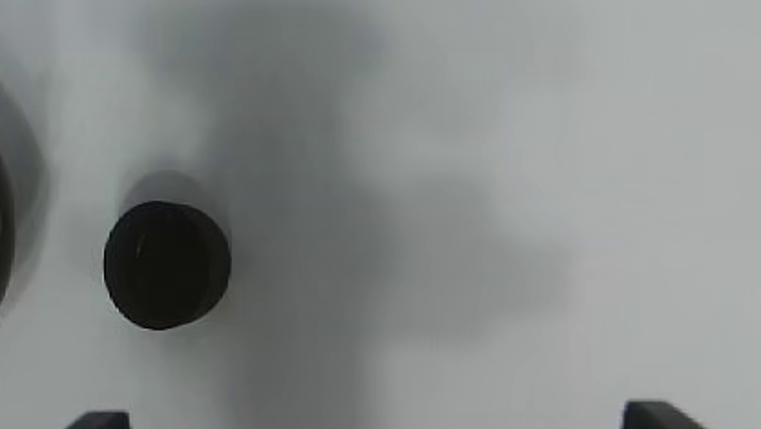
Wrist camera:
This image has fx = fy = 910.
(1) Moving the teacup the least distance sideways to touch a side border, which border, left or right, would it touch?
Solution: left
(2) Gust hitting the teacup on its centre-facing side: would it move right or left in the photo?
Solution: left
